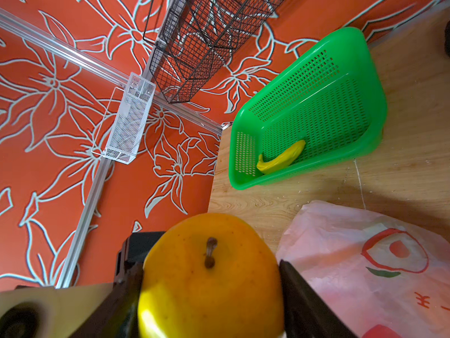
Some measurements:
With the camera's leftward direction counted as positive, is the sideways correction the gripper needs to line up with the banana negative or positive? negative
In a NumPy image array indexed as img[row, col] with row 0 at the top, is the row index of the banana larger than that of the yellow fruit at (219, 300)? no
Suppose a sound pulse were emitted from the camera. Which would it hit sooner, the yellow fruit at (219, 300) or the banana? the yellow fruit
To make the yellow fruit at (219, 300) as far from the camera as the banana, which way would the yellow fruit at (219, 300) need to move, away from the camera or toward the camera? away from the camera
